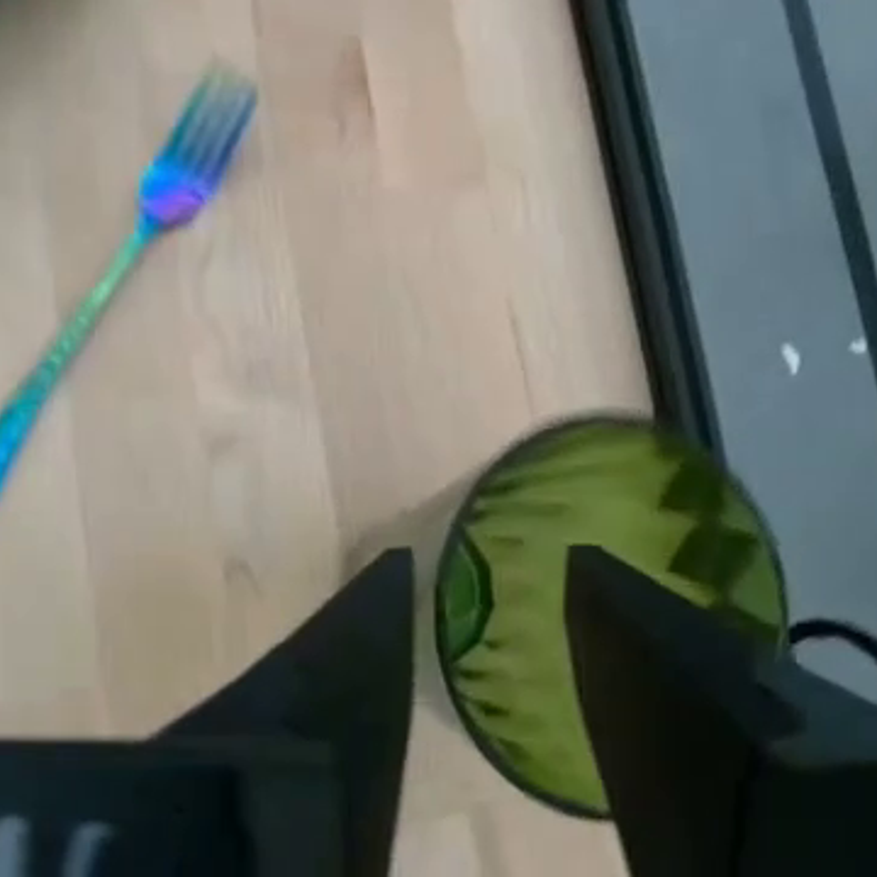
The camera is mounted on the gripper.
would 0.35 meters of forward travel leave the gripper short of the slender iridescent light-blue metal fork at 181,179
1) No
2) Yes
1
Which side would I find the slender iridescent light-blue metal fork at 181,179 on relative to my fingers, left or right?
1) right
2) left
2
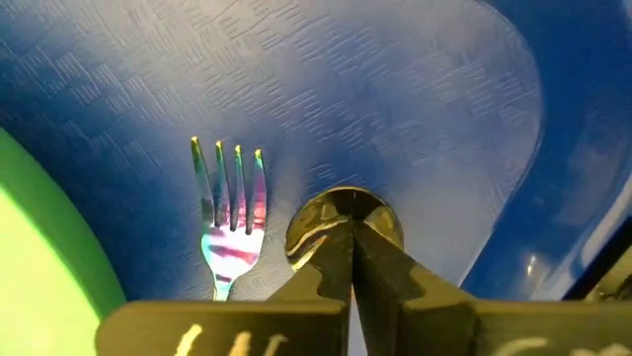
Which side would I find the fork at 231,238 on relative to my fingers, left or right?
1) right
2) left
2
